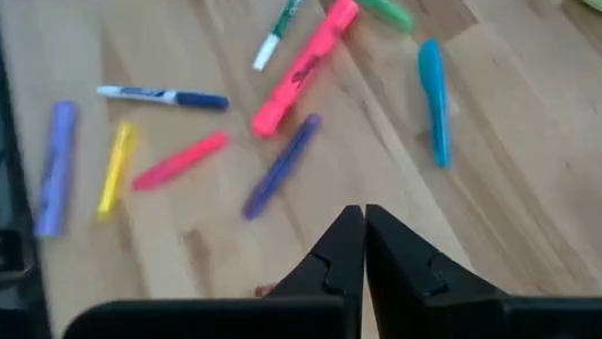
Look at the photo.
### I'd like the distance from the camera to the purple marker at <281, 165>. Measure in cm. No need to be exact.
~26 centimeters.

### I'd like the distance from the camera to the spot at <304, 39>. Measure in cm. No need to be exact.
~29 centimeters.

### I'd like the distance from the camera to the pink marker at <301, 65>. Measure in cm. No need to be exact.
~27 centimeters.

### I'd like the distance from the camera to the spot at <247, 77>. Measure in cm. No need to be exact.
~30 centimeters.

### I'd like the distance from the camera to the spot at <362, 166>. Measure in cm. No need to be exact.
~25 centimeters.

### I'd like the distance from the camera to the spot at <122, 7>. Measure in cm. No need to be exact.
~37 centimeters.

